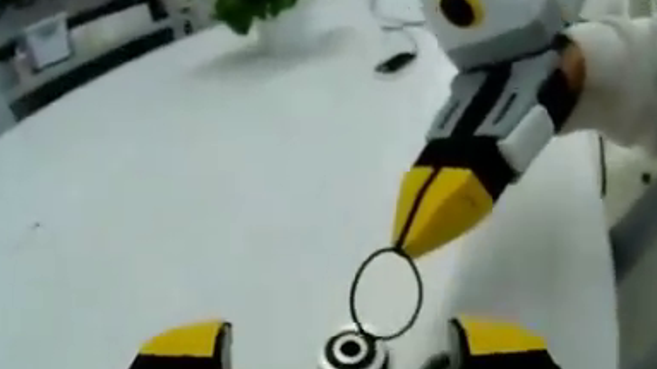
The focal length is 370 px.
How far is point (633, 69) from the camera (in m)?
0.187
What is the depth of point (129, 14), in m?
2.126
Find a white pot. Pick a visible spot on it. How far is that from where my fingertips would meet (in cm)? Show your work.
Where the fingertips would meet: pixel (345, 324), depth ≈ 11.6 cm
White pot: pixel (290, 31), depth ≈ 79.0 cm
Ahead = object depth - fingertip depth = 79.0 - 11.6 = 67.4 cm
Right of the fingertips ≈ -10.3 cm
Down from the fingertips ≈ -33.3 cm
Distance = sqrt(ahead^2 + right^2 + down^2) = sqrt(67.4^2 + (-10.3)^2 + (-33.3)^2) = 75.9 cm
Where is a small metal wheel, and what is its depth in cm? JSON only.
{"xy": [352, 357], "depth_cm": 19.1}
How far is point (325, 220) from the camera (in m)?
0.325
